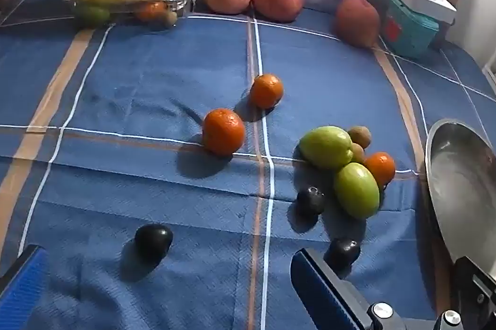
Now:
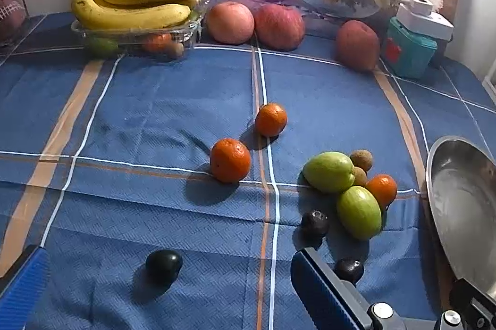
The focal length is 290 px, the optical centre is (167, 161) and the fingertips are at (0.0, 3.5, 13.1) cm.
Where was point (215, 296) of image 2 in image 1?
[206, 273]
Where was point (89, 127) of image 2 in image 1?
[78, 98]
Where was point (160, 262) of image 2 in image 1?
[149, 238]
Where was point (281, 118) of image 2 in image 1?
[277, 89]
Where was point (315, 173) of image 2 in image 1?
[311, 148]
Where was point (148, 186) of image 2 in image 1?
[138, 157]
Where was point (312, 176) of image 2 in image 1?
[308, 150]
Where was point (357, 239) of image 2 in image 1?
[354, 218]
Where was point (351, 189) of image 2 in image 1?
[349, 166]
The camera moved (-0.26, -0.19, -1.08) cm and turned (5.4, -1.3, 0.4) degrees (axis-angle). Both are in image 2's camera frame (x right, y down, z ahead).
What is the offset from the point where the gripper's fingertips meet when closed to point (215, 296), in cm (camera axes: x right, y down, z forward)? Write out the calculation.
In image 1: (206, 273)
Lens distortion: too large to triangulate
Depth by eye ≈ 20.8 cm
Right of the camera ≈ 3.7 cm
Down from the camera ≈ 10.5 cm
Offset = (right, down, depth) − fingertips = (3.7, 10.5, 20.8) − (0.0, 3.5, 13.1) = (3.7, 7.0, 7.7) cm
Would the fingertips close on that exact spot? no
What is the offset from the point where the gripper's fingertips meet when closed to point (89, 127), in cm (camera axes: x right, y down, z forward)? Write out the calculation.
In image 1: (78, 98)
Lens distortion: small
Without the rotation = (78, 98) rotated by (-5.4, 1.3, -0.4) degrees = (86, 127)
Parallax in x = 86 − 89 = -3 px, too small to triangulate
Depth by eye ≈ 32.4 cm
Right of the camera ≈ -9.0 cm
Down from the camera ≈ -3.9 cm
Offset = (right, down, depth) − fingertips = (-9.0, -3.9, 32.4) − (0.0, 3.5, 13.1) = (-9.0, -7.4, 19.3) cm
Would the fingertips close on that exact spot? no
